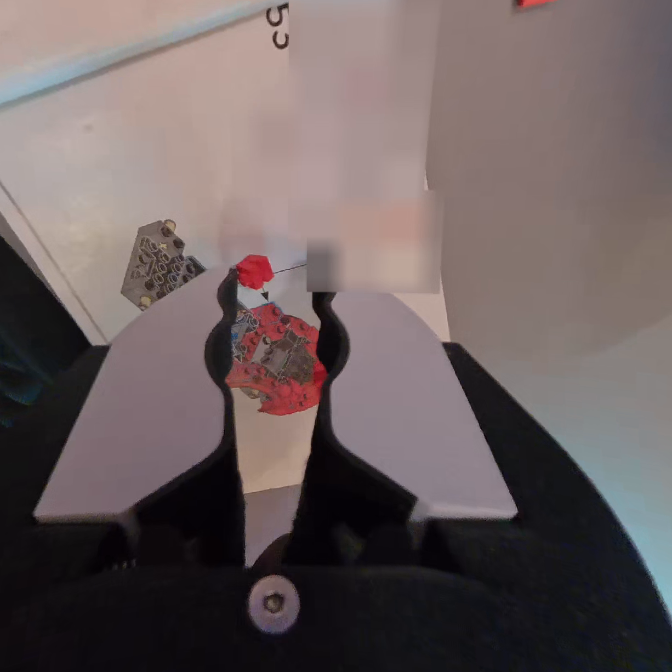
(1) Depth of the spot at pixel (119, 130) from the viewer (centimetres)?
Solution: 11.2 cm
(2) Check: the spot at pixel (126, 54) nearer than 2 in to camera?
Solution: no
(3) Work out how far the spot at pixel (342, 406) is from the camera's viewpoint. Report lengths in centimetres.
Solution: 8.1 cm
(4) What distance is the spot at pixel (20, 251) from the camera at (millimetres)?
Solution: 133 mm
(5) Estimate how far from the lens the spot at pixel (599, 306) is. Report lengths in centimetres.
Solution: 17.0 cm
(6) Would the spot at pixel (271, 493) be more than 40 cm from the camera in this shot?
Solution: no
